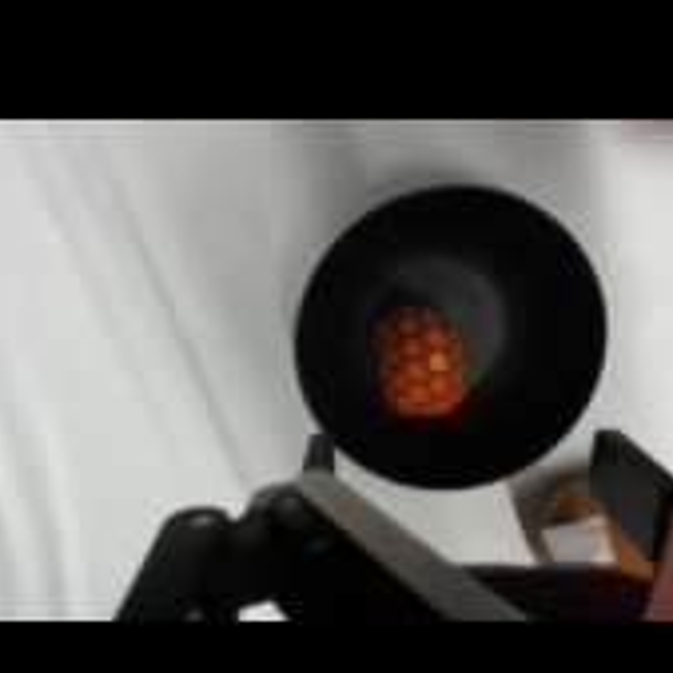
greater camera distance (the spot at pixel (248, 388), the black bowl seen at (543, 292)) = spot at pixel (248, 388)
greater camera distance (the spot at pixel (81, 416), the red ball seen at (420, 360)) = spot at pixel (81, 416)
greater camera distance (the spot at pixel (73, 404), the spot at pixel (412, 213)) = spot at pixel (73, 404)
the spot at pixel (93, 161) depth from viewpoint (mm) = 321
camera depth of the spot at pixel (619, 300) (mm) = 321
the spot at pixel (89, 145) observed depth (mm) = 319
